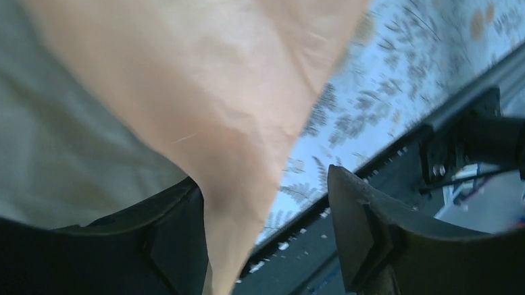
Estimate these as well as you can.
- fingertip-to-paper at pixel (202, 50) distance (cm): 7.9
